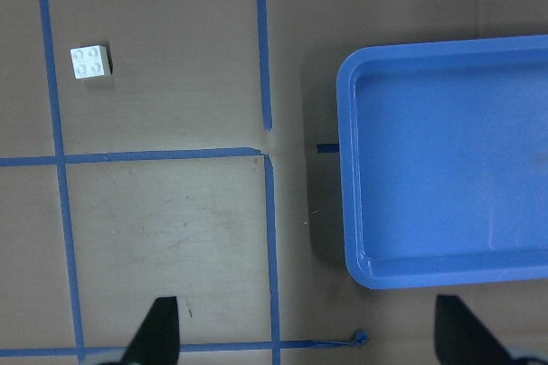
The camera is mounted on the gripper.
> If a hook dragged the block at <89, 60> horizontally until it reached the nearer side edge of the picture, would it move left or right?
Left
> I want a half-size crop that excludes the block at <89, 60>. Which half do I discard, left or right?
Left
